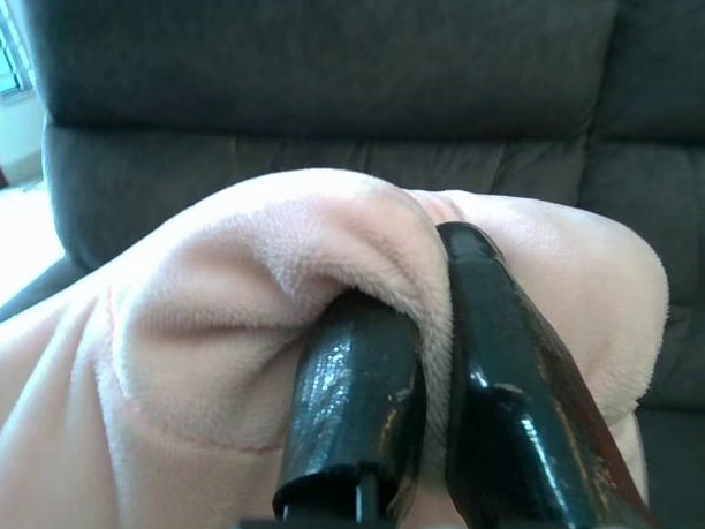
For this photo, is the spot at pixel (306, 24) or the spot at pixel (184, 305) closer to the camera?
the spot at pixel (184, 305)
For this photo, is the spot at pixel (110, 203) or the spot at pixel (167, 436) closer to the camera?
the spot at pixel (167, 436)
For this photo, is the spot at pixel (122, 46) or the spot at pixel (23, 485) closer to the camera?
the spot at pixel (23, 485)
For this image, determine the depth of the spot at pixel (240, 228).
7.1cm
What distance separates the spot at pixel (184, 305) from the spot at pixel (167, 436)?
2.2cm
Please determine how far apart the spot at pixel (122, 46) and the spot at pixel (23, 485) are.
55.8cm
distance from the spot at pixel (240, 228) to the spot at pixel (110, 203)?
58.2cm
